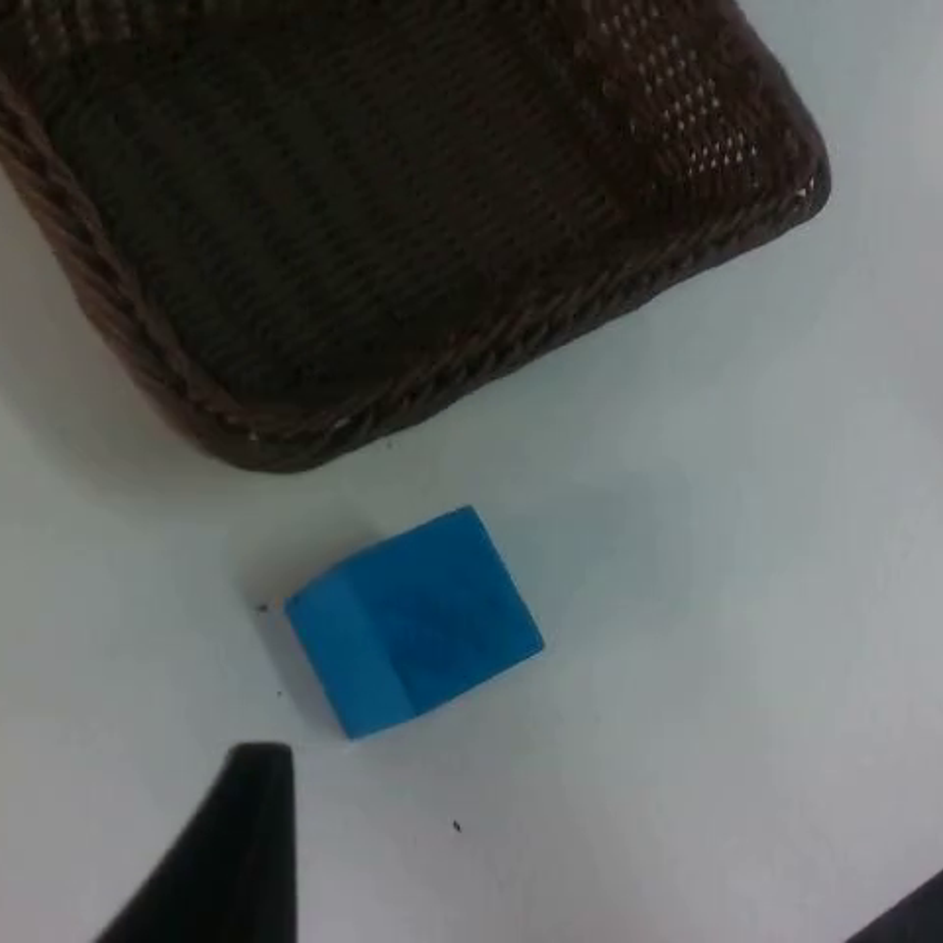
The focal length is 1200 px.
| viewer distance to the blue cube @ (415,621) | 337 millimeters. |
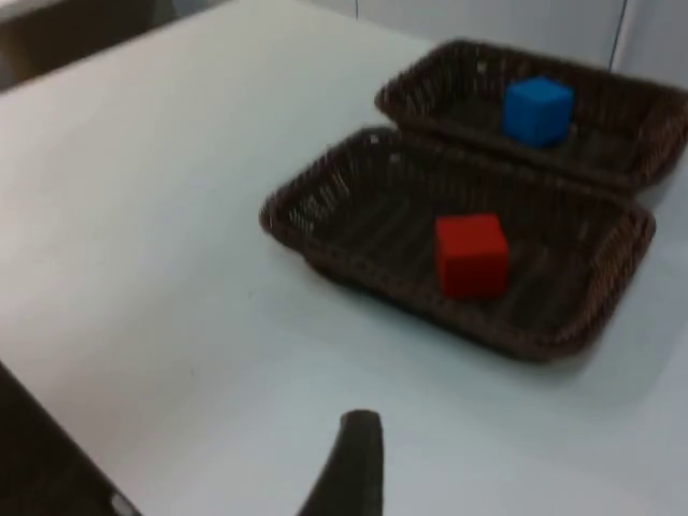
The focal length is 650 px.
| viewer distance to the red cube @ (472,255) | 506 millimeters. |
